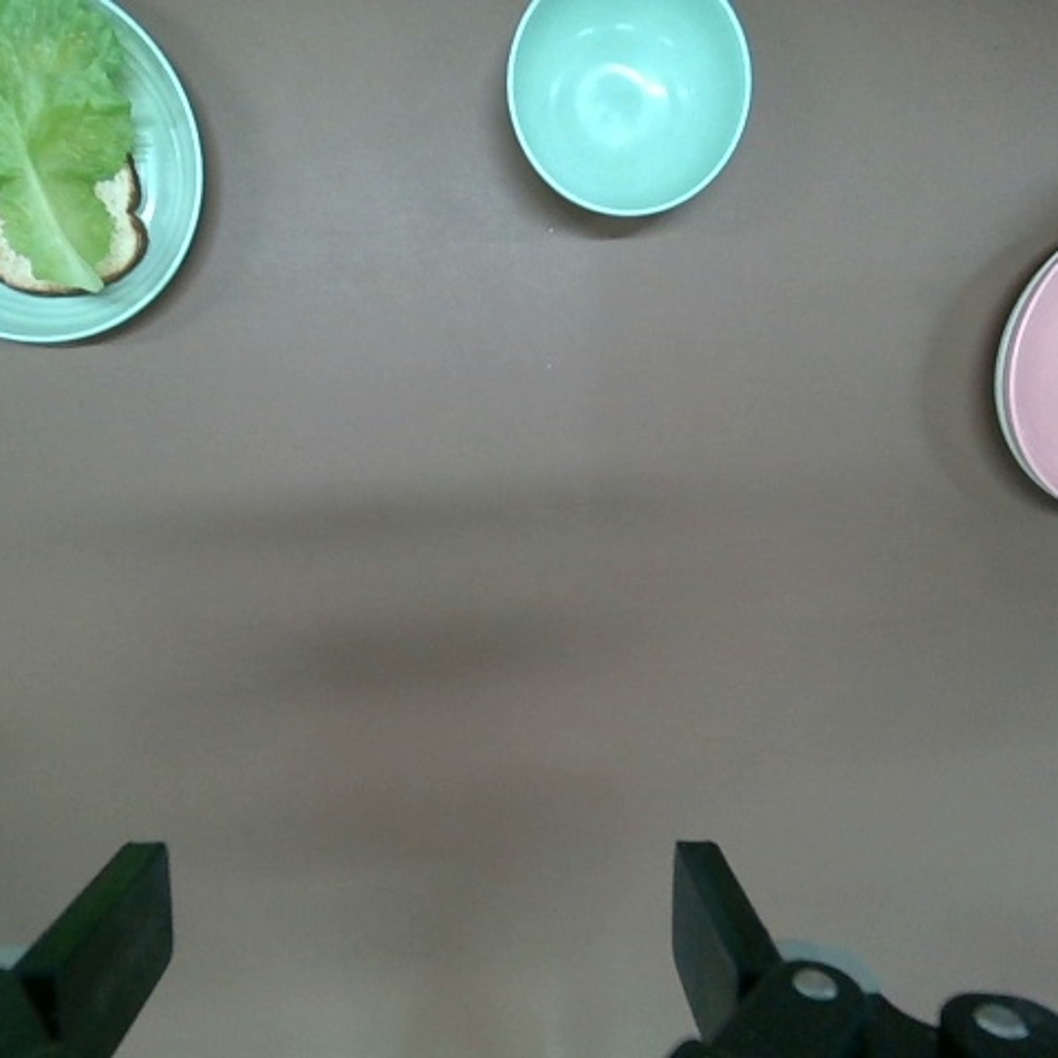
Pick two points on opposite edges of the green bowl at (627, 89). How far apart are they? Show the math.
Real size ≈ 13.2 cm
Edges: (510, 108), (748, 108)
Apparent size = 748 − 510 = 238 px
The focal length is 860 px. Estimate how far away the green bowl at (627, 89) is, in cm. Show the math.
Distance = focal length × real size ÷ apparent size = 860 × 13.2 ÷ 238 = 47.7 cm
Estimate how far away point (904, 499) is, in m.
0.581
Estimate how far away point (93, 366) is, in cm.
52.8
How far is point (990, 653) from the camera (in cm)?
61.1
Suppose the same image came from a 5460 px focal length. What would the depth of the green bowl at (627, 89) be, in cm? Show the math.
Distance = focal length × real size ÷ apparent size = 5460 × 13.2 ÷ 238 = 302.8 cm
